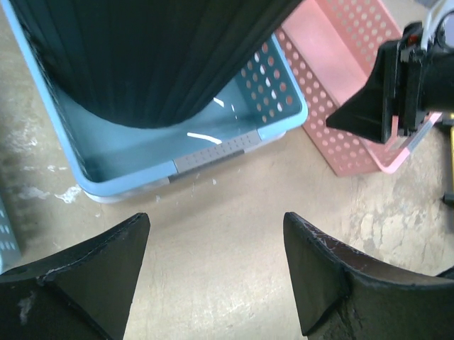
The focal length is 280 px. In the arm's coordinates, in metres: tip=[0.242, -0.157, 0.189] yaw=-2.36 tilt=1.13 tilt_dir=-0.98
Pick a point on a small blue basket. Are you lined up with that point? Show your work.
Small blue basket: at (118, 162)
Spot straight below the gripper: (163, 232)
Error right in the picture ~ -0.053 m
Error up in the picture ~ 0.067 m
Picture right, in the arm's axes = (cos(yaw), sin(yaw)) = (cos(-2.36), sin(-2.36)) = (-0.710, -0.704)
Picture up, in the arm's axes = (-sin(yaw), cos(yaw)) = (0.704, -0.710)
Move = error right * picture right + error up * picture up = -0.053 * (-0.710, -0.704) + 0.067 * (0.704, -0.710) = (0.085, -0.010) m
New position = tip + move = (0.242, -0.157) + (0.085, -0.010) = (0.327, -0.167) m
Length of the move = sqrt(0.085**2 + (-0.010)**2) = 0.086 m
Lined up (within 0.02 m)? 0.086 >= 0.02, so no
